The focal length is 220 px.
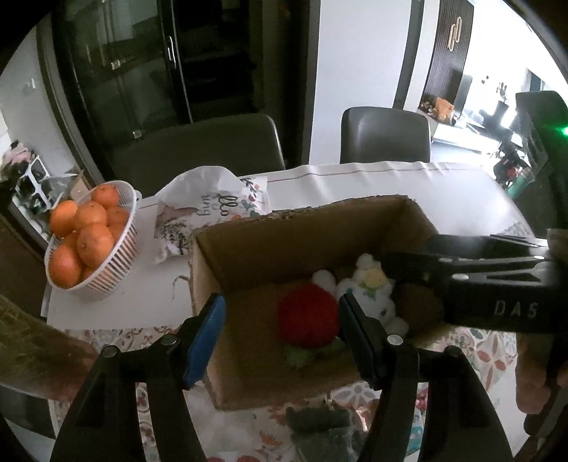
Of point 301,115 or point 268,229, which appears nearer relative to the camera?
point 268,229

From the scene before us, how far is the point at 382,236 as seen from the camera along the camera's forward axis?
0.26 m

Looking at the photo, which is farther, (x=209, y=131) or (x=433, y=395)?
(x=209, y=131)

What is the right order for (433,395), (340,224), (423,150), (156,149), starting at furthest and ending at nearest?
(423,150) > (156,149) > (340,224) > (433,395)

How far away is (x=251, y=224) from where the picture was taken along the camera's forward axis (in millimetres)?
186

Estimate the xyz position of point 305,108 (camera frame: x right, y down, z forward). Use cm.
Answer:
(14.1, -78.7, 111.6)

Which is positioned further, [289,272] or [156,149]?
[156,149]

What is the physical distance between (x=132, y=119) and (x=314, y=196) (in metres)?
1.28

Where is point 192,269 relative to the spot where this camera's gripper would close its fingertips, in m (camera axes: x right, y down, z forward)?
(-0.068, -0.013, 0.028)

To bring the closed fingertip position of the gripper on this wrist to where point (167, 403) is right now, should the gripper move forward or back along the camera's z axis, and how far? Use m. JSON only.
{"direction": "back", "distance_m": 0.085}

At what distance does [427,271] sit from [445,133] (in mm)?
2766

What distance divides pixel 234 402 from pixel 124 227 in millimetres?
330

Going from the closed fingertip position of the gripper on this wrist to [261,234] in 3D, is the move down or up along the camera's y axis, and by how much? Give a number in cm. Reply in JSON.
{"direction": "up", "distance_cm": 4.1}

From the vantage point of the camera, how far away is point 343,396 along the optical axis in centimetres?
22.2

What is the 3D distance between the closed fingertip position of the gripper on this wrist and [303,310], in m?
0.11

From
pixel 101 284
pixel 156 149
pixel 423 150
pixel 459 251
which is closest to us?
pixel 459 251

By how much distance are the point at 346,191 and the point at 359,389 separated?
0.36 meters

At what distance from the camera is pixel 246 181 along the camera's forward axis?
0.36m

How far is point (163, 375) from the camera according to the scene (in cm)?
5.6

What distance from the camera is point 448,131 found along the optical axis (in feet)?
5.69

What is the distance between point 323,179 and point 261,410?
17.12 inches

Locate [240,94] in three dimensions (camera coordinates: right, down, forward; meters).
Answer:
(-0.258, -0.936, 1.148)

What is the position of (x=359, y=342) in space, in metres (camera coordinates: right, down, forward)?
(0.034, 0.043, 0.082)

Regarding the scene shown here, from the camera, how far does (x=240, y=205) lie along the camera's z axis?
32.4cm

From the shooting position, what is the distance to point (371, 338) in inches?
3.08

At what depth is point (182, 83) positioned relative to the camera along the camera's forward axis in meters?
0.88

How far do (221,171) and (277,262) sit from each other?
0.502 ft
